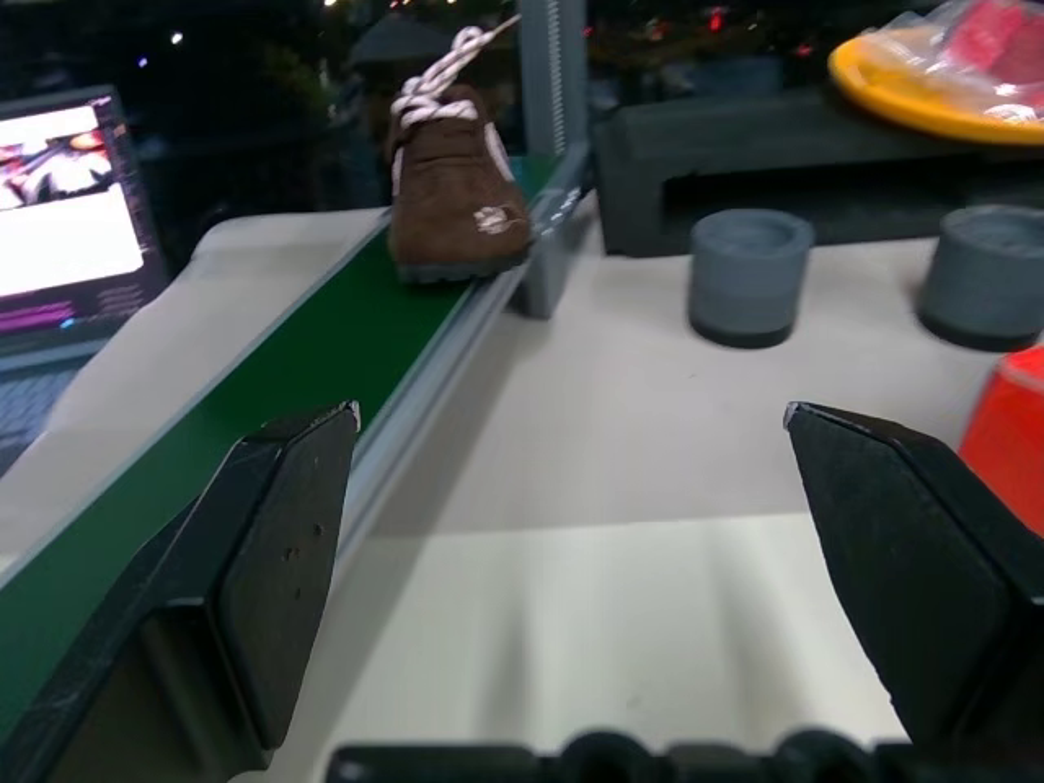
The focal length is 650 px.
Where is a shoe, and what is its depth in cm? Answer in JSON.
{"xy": [459, 207], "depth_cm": 30.0}
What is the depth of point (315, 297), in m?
0.312
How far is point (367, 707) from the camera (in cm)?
21.9
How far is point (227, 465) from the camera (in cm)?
7.4
